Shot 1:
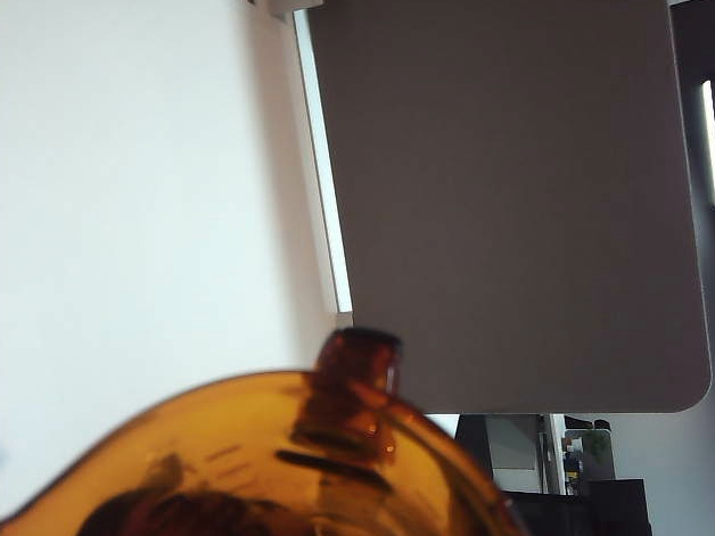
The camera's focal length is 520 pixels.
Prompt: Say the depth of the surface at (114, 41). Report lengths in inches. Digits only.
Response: 12.7

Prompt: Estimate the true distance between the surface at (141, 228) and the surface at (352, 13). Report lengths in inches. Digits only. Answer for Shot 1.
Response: 12.6

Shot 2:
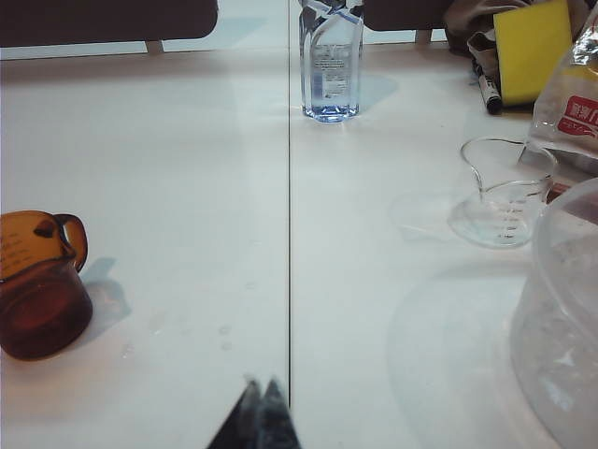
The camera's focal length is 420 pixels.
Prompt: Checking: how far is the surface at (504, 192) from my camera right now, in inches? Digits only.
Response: 13.3

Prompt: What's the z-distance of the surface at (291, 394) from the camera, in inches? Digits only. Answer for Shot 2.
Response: 8.4

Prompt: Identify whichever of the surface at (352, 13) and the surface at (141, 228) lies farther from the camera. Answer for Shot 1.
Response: surface at (352, 13)

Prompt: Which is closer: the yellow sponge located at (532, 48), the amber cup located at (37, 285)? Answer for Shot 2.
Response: amber cup

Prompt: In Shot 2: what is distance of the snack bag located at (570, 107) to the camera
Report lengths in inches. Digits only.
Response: 13.4

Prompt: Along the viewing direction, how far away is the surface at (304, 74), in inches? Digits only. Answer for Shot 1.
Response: 22.1

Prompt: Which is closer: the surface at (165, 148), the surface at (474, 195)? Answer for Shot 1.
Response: surface at (165, 148)

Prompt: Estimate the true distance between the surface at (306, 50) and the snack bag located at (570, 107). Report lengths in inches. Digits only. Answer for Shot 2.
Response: 9.4

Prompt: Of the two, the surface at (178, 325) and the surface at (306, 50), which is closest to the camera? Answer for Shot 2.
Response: surface at (178, 325)

